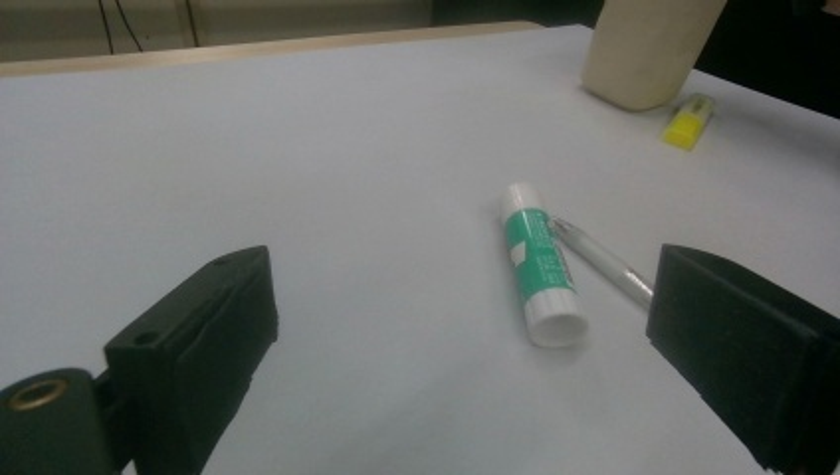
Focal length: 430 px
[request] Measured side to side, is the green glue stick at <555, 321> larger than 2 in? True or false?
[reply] False
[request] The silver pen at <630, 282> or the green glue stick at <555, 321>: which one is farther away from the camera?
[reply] The silver pen
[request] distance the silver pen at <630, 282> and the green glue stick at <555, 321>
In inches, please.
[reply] 2.6 in
